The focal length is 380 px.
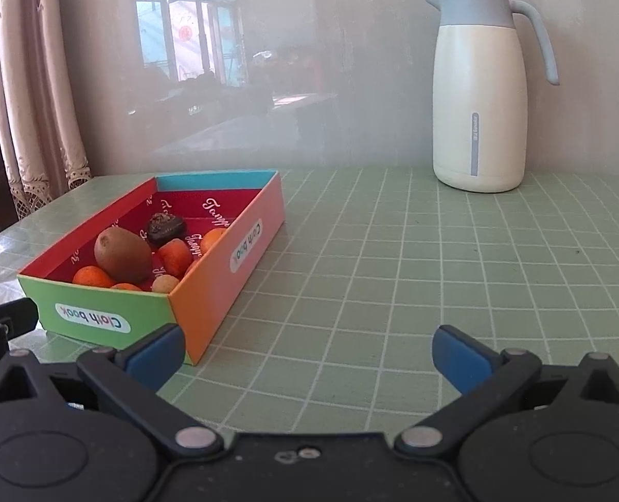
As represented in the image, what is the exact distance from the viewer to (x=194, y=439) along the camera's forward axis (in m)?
0.06

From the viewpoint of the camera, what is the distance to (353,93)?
0.55m

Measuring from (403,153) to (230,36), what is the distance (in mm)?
347

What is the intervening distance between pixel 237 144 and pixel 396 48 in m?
0.32

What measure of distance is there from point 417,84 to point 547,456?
22.05 inches

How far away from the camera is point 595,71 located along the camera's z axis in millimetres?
405

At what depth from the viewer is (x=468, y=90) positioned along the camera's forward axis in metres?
0.39

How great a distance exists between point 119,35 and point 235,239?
0.62 meters

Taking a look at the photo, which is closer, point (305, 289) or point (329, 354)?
point (329, 354)

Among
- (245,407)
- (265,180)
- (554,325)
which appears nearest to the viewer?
(245,407)

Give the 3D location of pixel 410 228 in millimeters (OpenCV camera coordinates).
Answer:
(103, -23, 379)

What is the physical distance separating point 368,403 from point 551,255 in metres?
0.23

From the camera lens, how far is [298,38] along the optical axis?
1.756ft

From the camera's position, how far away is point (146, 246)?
1.043 feet

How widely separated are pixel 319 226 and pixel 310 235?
2.0 cm

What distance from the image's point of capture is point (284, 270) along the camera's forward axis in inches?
13.10

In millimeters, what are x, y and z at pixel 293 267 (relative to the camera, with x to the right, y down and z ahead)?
(-14, 15, 334)

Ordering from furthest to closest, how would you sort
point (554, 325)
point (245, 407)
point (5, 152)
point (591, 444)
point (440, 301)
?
point (5, 152)
point (440, 301)
point (554, 325)
point (245, 407)
point (591, 444)

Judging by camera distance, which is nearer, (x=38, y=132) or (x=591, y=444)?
(x=591, y=444)

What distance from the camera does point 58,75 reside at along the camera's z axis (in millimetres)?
616

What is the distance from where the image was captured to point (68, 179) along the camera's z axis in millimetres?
721

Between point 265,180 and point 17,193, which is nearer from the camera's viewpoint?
point 265,180

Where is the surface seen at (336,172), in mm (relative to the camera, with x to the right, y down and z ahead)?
(40, -114, 552)
